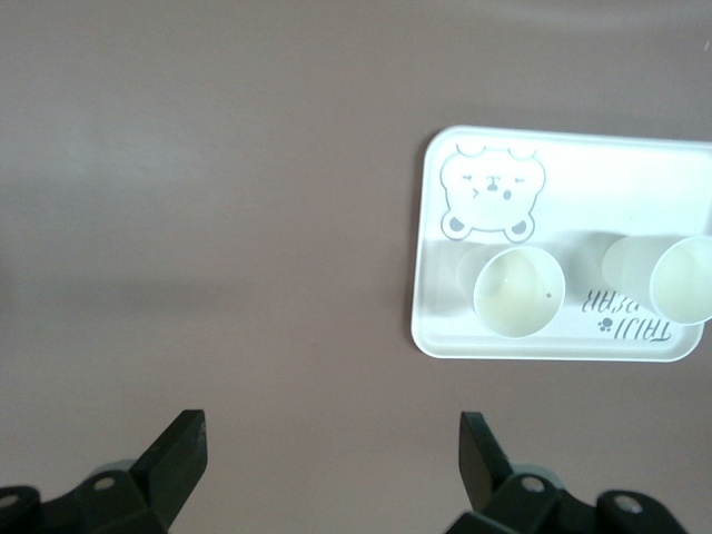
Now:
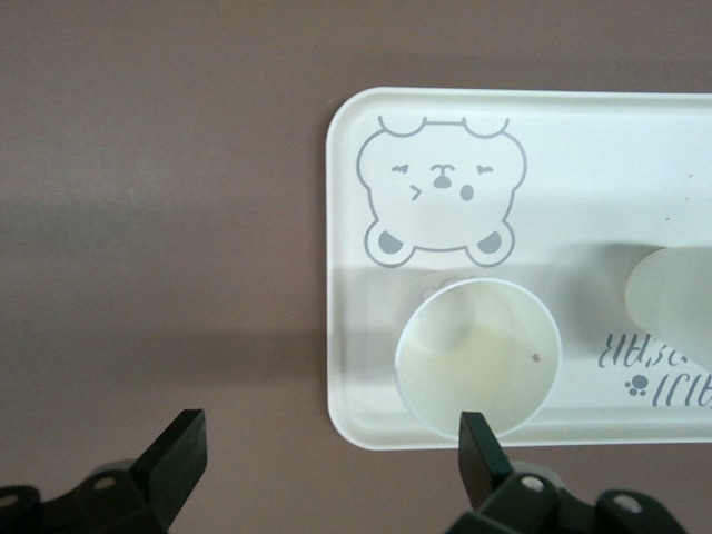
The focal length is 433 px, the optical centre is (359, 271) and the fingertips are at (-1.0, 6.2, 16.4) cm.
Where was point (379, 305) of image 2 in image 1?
[446, 264]
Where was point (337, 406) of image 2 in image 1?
[416, 329]
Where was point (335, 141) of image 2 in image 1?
[429, 159]
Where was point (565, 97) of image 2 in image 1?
[573, 138]
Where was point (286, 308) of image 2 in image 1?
[387, 265]
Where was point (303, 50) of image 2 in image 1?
[411, 98]
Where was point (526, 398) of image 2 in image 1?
[540, 319]
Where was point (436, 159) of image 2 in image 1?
[490, 172]
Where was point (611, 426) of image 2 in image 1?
[586, 350]
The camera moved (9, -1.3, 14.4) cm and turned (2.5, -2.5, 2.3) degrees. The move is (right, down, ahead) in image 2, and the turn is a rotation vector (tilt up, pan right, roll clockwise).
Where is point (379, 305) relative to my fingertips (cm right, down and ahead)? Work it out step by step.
In image 1: (446, 264)
Lens distortion: small
With the camera's turn undone = (446, 264) rotated by (-2.5, 2.5, -2.3) degrees = (466, 279)
Shift in x = 466 - 379 = 87 px
Pixels from centre = 466 - 359 = 107 px
Depth = (focal length * move right - pixels from centre * move ahead) / shift = (433 * 9 - 107 * 14.4) / 87 = (3897 - 1540.8) / 87 = 2356.2 / 87 = 27.1 cm
Right of the camera = (x - centre x) * depth / focal length = (379 - 359) * 27.1 / 433 = 1.3 cm
Down from the camera = (y - centre y) * depth / focal length = (305 - 271) * 27.1 / 433 = 2.1 cm
From the fingertips = (right, down, depth) - fingertips = (1.3, 2.1, 27.1) - (-1.0, 6.2, 16.4) = (2.3, -4.1, 10.7) cm
Would the fingertips close on that exact spot? no
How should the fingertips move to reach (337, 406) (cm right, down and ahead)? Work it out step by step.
In image 1: (416, 329)
Lens distortion: small
With the camera's turn undone = (416, 329) rotated by (-2.5, 2.5, -2.3) degrees = (438, 346)
Shift in x = 438 - 337 = 101 px
Pixels from centre = 438 - 359 = 79 px
Depth = (focal length * move right - pixels from centre * move ahead) / shift = (433 * 9 - 79 * 14.4) / 101 = (3897 - 1137.6) / 101 = 2759.4 / 101 = 27.3 cm
Right of the camera = (x - centre x) * depth / focal length = (337 - 359) * 27.3 / 433 = -1.4 cm
Down from the camera = (y - centre y) * depth / focal length = (406 - 271) * 27.3 / 433 = 8.5 cm
From the fingertips = (right, down, depth) - fingertips = (-1.4, 8.5, 27.3) - (-1.0, 6.2, 16.4) = (-0.4, 2.3, 10.9) cm
Would the fingertips close on that exact spot? no
